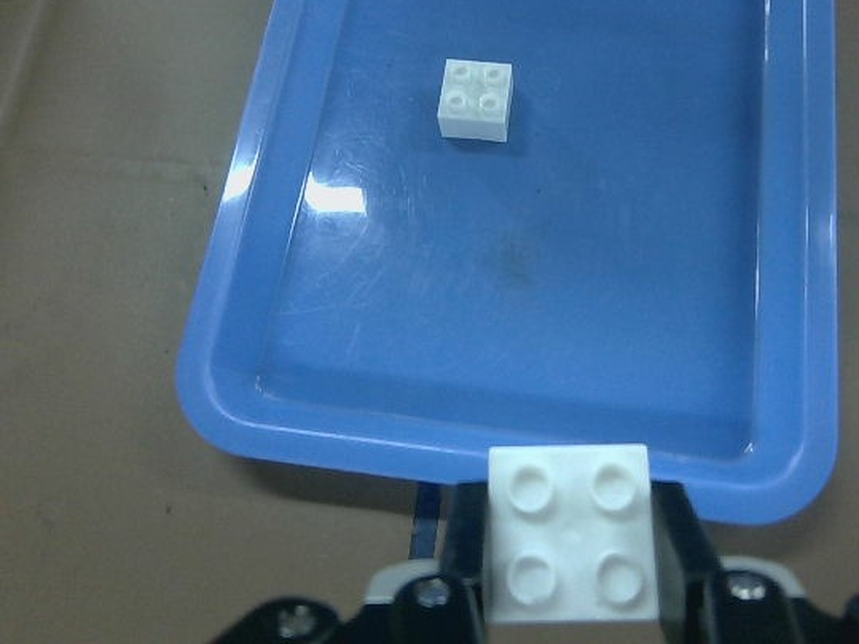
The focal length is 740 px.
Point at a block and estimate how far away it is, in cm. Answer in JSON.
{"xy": [568, 544], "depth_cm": 13.7}
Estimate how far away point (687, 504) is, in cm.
14.4
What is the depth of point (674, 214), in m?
0.342
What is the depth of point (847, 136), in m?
0.353
